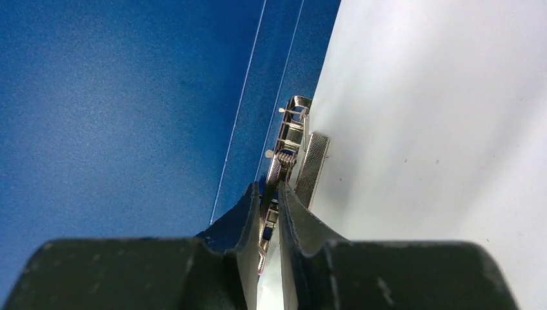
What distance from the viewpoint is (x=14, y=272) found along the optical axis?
0.191 m

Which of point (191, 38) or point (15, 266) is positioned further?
point (15, 266)

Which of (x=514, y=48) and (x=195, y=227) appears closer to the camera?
(x=514, y=48)

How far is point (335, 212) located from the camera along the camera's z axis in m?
0.155

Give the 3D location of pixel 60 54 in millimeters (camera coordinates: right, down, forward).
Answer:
(-124, -59, 161)

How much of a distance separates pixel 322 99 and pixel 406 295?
0.413 ft

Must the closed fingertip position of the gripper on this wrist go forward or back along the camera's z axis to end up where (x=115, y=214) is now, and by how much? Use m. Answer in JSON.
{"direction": "forward", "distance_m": 0.024}

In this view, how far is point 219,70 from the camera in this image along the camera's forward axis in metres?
0.150

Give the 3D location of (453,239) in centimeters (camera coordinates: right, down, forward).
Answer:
(9.5, 4.4, 14.5)

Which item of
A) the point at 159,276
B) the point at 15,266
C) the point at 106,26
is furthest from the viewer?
the point at 15,266

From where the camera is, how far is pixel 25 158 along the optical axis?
0.176m

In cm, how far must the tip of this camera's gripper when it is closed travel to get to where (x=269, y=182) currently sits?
0.6

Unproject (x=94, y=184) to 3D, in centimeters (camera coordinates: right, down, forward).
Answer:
(-11.1, 1.8, 17.2)

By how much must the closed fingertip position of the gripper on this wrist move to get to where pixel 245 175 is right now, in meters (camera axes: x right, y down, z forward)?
(-0.014, -0.006, 0.009)

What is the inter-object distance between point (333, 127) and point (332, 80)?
0.024 metres

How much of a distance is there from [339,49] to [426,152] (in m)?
0.069

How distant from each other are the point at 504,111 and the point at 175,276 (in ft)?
0.536

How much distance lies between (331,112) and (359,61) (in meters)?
0.029

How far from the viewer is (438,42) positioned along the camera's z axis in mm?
134

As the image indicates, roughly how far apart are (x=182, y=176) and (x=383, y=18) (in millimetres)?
136

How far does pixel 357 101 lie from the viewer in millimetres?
144

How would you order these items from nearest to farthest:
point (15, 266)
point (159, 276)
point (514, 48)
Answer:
point (159, 276), point (514, 48), point (15, 266)

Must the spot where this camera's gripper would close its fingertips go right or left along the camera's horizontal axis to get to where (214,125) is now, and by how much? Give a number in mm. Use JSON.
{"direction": "left", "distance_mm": 31}

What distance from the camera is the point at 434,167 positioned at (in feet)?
0.468

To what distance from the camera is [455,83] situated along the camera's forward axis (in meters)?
0.135

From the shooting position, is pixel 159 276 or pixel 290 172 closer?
pixel 159 276

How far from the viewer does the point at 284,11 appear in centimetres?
14.1
